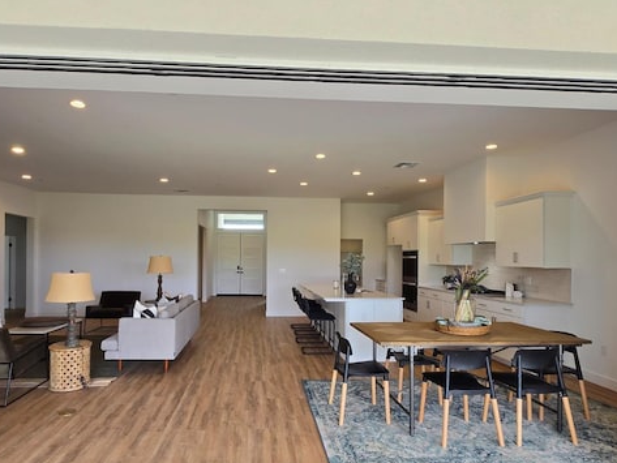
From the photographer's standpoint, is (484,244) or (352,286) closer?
(352,286)

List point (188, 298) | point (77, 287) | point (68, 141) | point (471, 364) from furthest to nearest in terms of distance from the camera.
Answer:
point (188, 298) → point (68, 141) → point (77, 287) → point (471, 364)

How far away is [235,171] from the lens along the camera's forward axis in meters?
6.48

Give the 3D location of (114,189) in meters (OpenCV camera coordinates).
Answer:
(-4.28, -0.90, 8.24)

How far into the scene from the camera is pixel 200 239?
1048 cm

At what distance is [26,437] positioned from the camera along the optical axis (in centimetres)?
271

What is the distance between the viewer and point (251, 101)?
11.6 ft

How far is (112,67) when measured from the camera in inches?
71.2

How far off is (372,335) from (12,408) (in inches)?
131

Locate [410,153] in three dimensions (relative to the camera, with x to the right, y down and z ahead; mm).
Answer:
(1365, -1048, 5498)

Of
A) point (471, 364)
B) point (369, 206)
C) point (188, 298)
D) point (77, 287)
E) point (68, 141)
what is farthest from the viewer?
point (369, 206)

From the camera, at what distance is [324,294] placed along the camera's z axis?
5609 millimetres

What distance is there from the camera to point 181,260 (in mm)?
8995

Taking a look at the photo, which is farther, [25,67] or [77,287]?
[77,287]

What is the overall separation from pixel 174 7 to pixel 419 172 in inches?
222

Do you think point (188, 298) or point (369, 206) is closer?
point (188, 298)

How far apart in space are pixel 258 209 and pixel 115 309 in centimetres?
396

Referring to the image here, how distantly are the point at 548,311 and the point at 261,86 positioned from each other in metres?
4.58

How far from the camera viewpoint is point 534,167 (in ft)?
18.4

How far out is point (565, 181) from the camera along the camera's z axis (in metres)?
5.10

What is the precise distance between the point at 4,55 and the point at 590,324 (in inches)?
225

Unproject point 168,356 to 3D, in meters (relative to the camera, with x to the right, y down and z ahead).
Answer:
(-1.68, 1.51, 4.42)

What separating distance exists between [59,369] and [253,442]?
2.43 meters
